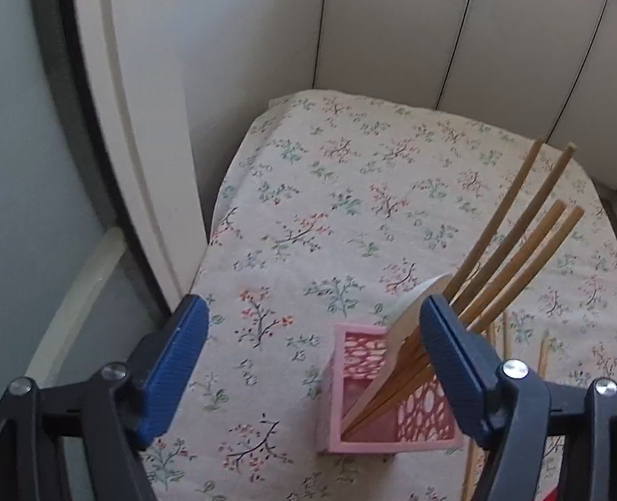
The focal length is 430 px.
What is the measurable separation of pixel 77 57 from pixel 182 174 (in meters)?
0.13

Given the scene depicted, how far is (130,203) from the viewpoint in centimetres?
17.5

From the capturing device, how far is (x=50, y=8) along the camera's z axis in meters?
0.09

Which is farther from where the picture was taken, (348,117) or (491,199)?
(348,117)

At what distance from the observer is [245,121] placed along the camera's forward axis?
610 mm

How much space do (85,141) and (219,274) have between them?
0.19 m

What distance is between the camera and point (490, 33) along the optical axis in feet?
2.33

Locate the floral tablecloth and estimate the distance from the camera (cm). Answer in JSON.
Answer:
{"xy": [328, 205], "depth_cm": 39.6}

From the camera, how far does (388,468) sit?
23.2 cm

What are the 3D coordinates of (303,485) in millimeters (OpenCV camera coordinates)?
(-4, 177, 220)

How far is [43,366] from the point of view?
0.14m

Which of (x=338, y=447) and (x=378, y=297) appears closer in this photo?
(x=338, y=447)

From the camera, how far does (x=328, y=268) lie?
1.119 feet

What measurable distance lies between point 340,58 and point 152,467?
102.9 centimetres

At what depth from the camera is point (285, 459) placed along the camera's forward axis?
0.23 m

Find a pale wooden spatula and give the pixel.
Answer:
[408,323]

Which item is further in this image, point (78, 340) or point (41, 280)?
point (78, 340)

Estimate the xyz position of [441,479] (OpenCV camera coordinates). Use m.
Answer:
(0.105, 0.190, 0.225)

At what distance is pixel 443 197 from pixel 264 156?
0.23 m

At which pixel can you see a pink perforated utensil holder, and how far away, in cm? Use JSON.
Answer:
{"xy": [428, 419], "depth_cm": 19.9}
